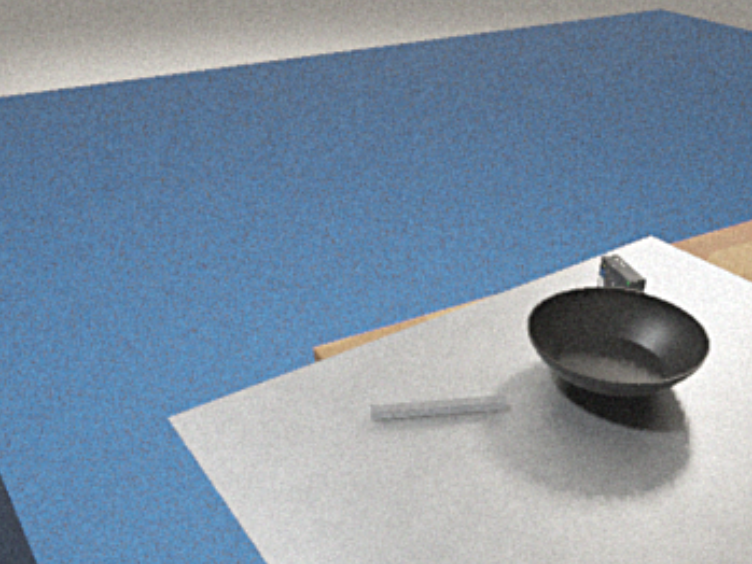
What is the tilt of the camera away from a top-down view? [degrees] 61
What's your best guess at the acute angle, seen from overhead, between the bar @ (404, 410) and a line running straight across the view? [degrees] 5
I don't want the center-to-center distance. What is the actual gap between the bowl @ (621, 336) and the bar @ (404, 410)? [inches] 1.8
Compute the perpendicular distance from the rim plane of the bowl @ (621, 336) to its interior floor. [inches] 1.4
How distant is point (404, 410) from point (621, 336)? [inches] 9.2
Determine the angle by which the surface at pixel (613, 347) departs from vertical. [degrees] 89
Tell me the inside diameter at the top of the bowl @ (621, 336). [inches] 6.1
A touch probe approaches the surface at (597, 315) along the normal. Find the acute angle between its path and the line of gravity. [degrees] 44
